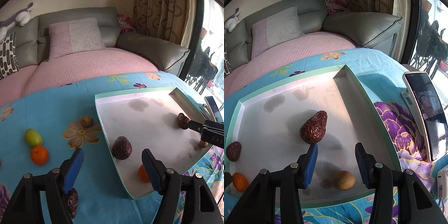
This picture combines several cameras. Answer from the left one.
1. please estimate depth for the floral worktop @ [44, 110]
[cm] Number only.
25.1
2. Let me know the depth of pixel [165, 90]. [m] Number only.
0.320
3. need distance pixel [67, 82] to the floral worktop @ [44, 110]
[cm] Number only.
16.8
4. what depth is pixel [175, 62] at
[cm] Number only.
52.2
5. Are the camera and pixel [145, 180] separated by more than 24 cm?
No
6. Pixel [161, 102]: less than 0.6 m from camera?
Yes
